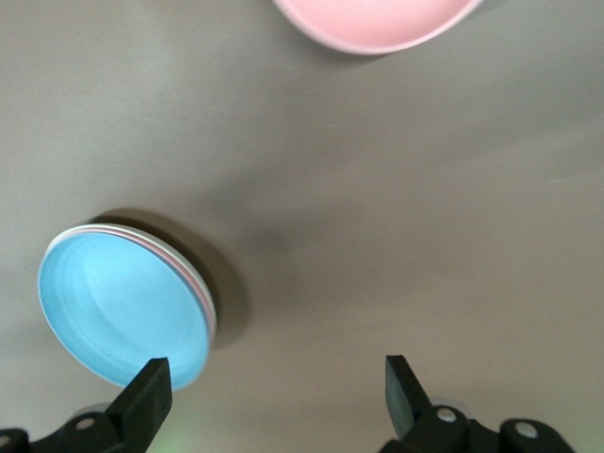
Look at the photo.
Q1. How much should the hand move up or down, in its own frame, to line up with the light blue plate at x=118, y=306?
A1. The up/down move of the end effector in its own frame that lines it up with the light blue plate at x=118, y=306 is 5.7 centimetres down.

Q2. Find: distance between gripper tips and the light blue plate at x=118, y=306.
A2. Right now, the light blue plate at x=118, y=306 is 31.7 centimetres from the gripper tips.

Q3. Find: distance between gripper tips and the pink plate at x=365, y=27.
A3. Right now, the pink plate at x=365, y=27 is 19.9 centimetres from the gripper tips.

